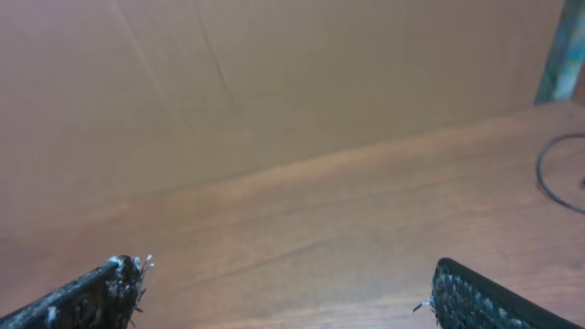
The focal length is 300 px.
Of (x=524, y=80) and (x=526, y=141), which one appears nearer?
(x=526, y=141)

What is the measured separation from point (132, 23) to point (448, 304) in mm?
647

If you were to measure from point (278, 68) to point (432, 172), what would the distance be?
0.381 meters

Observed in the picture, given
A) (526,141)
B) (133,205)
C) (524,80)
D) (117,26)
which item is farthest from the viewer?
(133,205)

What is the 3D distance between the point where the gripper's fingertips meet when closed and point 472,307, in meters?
0.051

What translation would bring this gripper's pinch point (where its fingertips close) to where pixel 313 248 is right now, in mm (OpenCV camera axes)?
(44, 120, 444)

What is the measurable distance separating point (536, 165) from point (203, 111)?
2.210 feet

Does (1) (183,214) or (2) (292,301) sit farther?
(1) (183,214)

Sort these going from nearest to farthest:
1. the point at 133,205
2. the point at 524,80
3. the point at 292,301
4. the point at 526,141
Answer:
the point at 292,301 < the point at 526,141 < the point at 524,80 < the point at 133,205

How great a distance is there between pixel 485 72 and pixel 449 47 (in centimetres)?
11.2

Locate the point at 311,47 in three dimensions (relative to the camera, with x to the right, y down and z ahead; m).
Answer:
(0.042, -0.228, 0.586)

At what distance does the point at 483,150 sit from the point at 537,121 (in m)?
0.152

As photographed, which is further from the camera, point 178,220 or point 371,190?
point 178,220

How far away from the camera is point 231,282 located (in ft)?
1.732

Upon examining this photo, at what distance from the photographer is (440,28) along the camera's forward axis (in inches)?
22.49

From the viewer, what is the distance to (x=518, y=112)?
67.0cm

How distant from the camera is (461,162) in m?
0.603

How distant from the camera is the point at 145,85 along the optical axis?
621mm

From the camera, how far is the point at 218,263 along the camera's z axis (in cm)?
56.8

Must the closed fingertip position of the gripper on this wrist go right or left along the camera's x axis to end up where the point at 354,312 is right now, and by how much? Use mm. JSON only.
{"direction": "right", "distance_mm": 95}

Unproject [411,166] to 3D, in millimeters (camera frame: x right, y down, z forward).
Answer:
(260, 8, 630)

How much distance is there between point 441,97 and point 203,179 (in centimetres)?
60.9

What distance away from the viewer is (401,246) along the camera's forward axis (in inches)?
19.56

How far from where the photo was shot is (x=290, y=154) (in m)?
0.739

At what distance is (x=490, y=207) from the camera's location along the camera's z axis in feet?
1.664

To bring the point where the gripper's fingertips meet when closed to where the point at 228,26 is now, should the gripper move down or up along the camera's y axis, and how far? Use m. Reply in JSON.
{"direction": "up", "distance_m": 0.292}

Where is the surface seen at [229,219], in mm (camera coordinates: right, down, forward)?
(-132, 125, 653)
